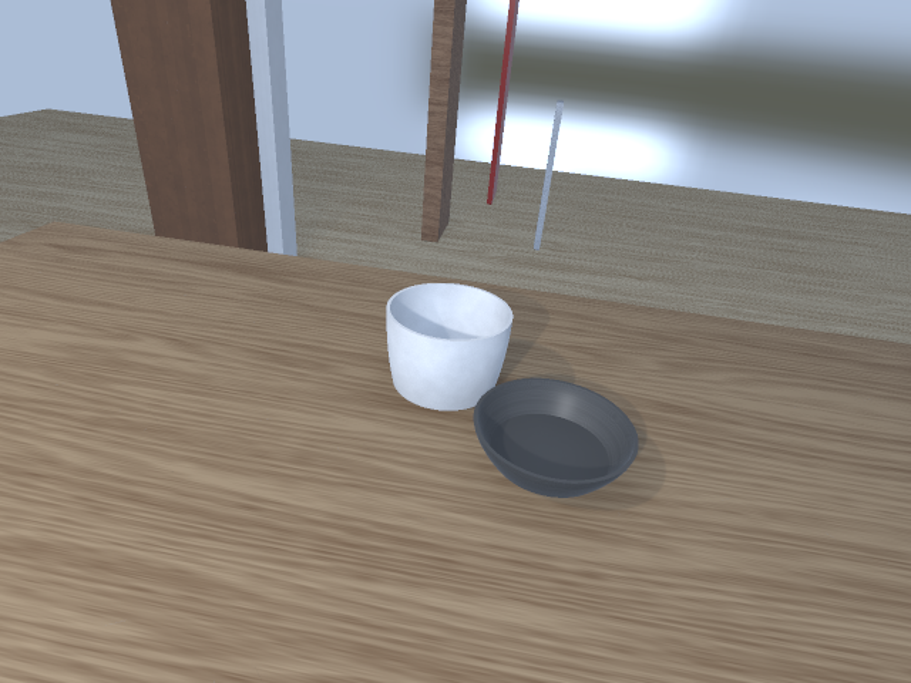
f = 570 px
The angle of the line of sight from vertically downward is 60 deg.
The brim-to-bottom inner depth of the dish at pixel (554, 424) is 0.026 m.
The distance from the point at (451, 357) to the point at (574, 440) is 0.119 m.
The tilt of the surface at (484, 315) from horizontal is 87 deg.
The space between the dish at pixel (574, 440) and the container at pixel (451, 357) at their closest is 0.012 m.
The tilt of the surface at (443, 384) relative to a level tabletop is 83 deg.
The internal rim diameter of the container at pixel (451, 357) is 0.102 m.
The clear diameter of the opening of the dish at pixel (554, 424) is 0.118 m.
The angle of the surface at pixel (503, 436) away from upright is 90 deg.
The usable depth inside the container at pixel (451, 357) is 0.066 m.
